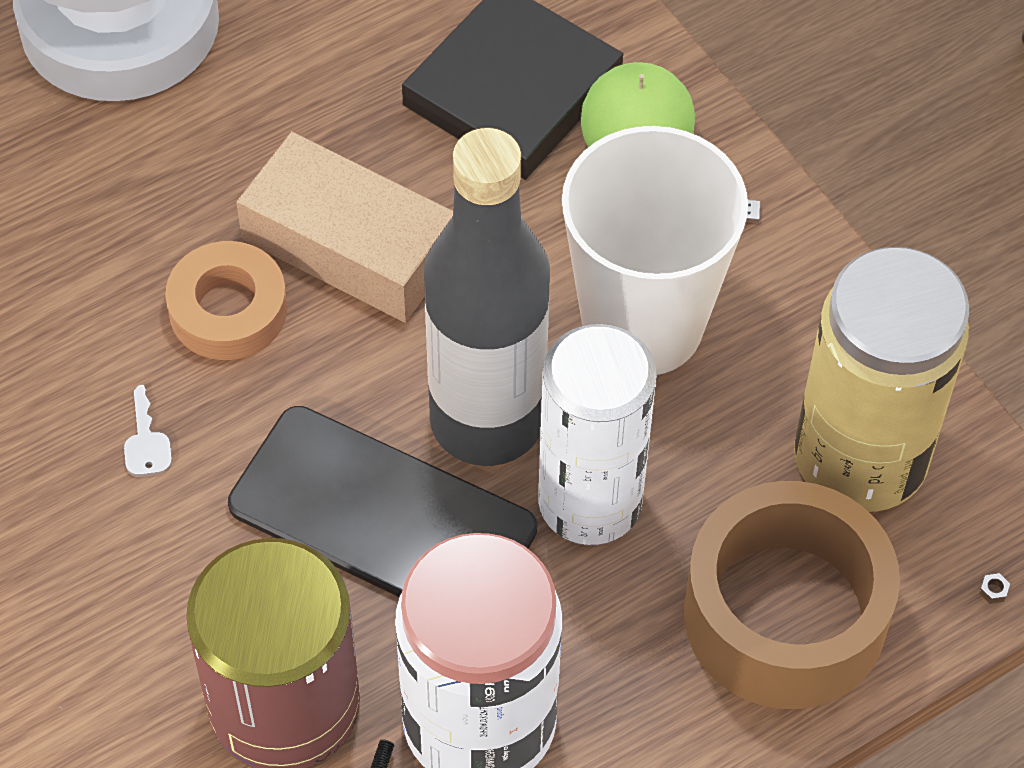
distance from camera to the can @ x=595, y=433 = 119 centimeters
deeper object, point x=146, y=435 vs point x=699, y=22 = point x=699, y=22
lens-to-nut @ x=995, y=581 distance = 128 centimeters
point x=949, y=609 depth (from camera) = 128 centimeters
